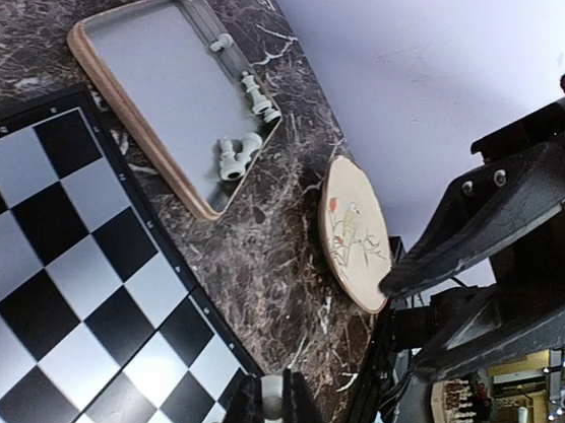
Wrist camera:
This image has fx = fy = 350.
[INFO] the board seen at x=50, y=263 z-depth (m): 0.136
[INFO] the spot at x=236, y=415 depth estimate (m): 0.071
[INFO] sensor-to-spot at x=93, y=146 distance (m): 0.170
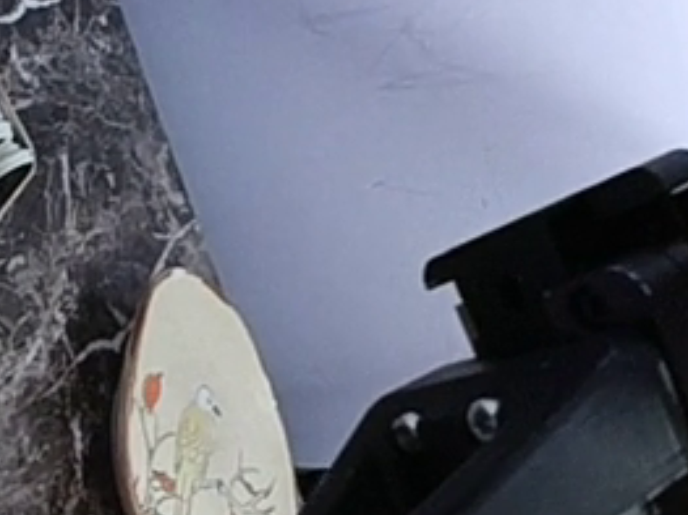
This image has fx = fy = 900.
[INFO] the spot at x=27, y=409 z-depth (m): 0.329
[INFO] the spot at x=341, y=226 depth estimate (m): 0.631
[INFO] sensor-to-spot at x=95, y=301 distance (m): 0.407
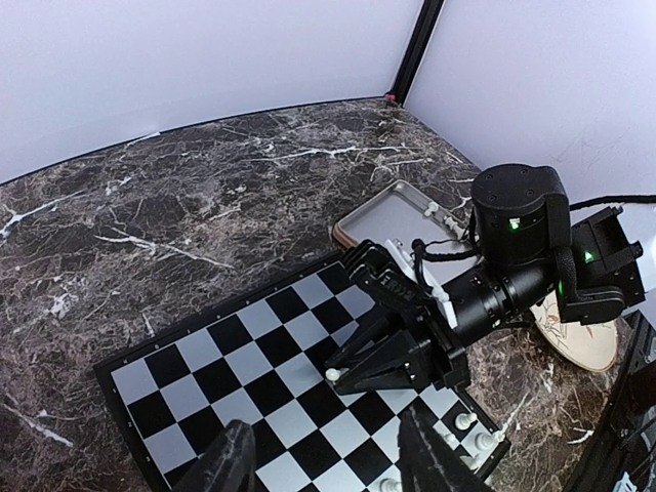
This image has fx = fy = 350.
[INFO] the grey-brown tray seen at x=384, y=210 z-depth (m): 0.476
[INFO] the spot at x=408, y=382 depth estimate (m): 0.268
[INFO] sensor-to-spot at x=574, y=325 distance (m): 0.403
